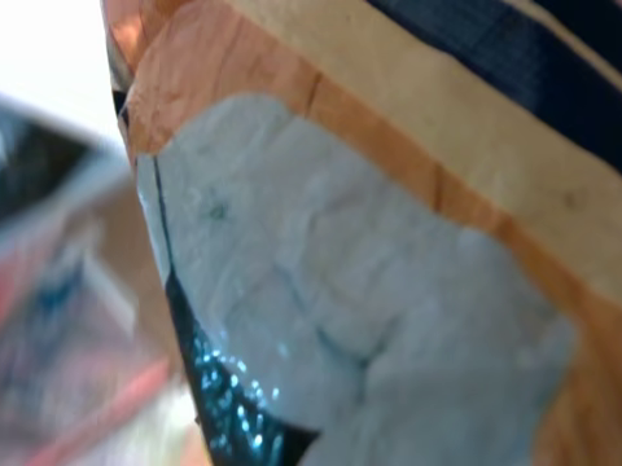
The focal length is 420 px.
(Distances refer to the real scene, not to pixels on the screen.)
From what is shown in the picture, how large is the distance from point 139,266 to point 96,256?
98mm

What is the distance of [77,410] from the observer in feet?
3.055

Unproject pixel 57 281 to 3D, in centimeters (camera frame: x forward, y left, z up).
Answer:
(97.4, 56.1, -10.8)

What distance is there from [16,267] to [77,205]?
19.2cm

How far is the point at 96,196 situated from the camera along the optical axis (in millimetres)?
970

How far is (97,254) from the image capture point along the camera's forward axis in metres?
0.972

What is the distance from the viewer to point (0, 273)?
3.207 feet

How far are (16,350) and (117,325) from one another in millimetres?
226

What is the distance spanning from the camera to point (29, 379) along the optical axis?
95.4cm

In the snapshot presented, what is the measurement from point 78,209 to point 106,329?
0.275 meters

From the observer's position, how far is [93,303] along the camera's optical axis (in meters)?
0.968

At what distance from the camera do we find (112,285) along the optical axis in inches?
38.14

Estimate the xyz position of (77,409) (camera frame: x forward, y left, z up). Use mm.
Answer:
(932, 497, -378)

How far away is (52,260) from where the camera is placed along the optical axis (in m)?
0.974

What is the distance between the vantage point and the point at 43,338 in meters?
0.966

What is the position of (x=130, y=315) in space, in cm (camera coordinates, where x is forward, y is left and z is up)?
(95.8, 39.7, -18.2)
